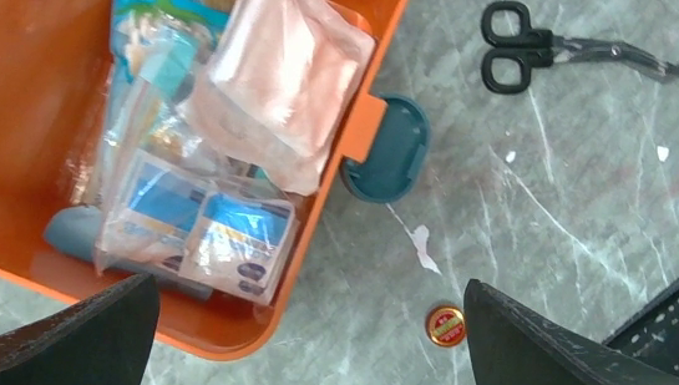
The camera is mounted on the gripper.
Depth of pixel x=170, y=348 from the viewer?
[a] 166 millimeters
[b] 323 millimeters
b
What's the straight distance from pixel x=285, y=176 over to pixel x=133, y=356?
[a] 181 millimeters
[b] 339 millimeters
a
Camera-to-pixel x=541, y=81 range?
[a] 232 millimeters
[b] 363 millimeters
b
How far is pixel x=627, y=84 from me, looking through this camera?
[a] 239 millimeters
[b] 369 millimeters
b
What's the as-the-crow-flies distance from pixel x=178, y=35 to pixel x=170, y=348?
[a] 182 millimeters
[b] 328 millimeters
a
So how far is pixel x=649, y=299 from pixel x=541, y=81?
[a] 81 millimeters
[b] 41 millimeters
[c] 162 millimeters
c
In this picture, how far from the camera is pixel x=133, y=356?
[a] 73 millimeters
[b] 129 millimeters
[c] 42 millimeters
b
